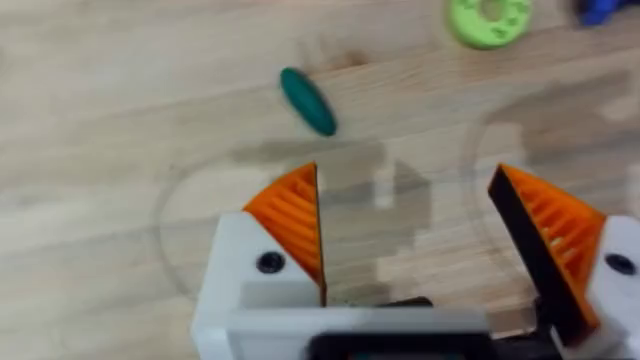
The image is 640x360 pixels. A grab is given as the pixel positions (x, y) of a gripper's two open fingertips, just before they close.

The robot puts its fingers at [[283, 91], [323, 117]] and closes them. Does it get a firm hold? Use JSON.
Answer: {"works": false, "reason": "too_narrow"}

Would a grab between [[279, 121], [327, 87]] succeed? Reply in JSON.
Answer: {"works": true}

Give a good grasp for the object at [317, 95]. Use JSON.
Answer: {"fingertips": [[289, 121], [323, 93]]}

